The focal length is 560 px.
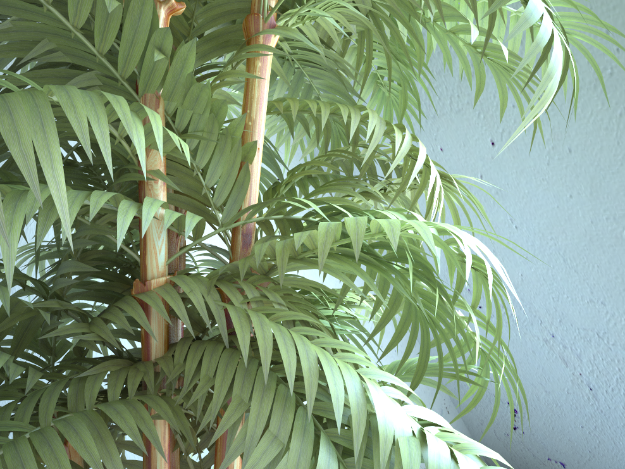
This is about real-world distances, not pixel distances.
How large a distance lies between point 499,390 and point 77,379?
471 millimetres

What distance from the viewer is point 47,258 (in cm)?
69

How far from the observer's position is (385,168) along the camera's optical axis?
768 millimetres

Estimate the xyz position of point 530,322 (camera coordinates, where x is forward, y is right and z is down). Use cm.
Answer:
(170, 66, 27)

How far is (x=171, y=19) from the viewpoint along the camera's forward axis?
1.91 feet

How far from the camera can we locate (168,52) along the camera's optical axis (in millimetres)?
444

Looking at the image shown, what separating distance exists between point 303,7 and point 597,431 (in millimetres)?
1780

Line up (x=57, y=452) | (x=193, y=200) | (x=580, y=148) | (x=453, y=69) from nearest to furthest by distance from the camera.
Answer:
(x=57, y=452)
(x=193, y=200)
(x=580, y=148)
(x=453, y=69)

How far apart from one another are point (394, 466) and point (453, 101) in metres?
1.16

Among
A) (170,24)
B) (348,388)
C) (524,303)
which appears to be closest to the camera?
(348,388)

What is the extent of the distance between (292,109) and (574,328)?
131cm

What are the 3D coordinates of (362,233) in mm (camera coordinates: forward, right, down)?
(381, 34, 0)

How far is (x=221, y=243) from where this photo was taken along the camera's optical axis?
68.9 inches

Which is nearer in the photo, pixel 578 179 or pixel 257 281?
pixel 257 281

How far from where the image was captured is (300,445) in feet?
1.23

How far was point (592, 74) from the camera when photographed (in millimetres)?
1129

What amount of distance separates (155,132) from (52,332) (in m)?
0.19

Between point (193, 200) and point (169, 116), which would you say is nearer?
point (169, 116)

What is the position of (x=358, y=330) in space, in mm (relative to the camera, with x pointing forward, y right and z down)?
(726, 59, 125)

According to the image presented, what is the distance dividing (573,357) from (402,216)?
54.5 inches

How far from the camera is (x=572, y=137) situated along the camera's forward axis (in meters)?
1.24

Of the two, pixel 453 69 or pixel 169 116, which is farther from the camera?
pixel 453 69

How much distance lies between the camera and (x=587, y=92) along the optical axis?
1.16 meters
